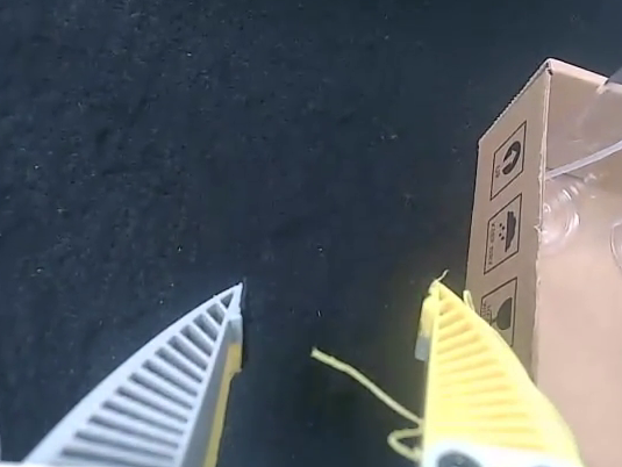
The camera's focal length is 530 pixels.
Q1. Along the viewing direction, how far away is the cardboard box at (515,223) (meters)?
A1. The camera is 0.178 m from the cardboard box at (515,223).

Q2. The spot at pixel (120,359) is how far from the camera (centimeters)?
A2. Roughly 16.9 cm.

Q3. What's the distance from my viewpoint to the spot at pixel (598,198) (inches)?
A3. 9.1 in.

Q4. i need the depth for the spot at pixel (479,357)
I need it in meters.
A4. About 0.109 m from the camera.

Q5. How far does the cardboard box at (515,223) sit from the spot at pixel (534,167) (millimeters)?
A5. Roughly 20 mm in a straight line.

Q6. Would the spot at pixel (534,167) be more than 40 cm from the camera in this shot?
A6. no

